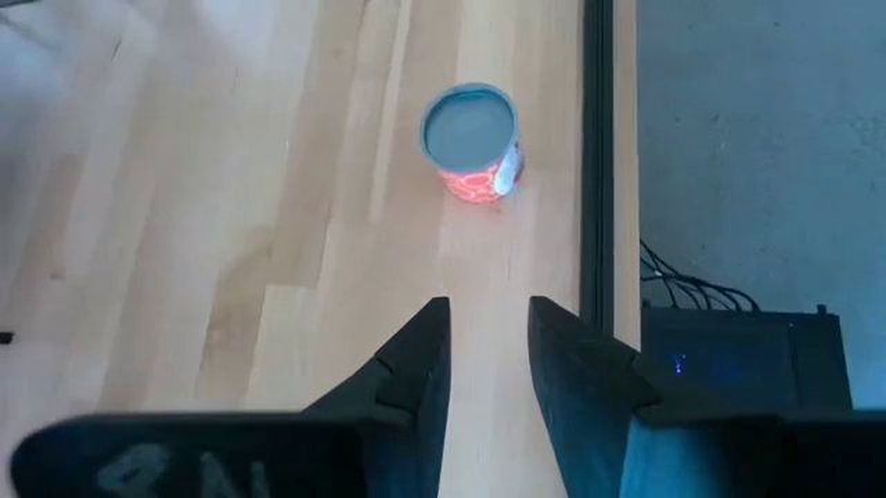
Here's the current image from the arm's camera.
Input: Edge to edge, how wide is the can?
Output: ~6.2 cm
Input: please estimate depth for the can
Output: ~29.0 cm
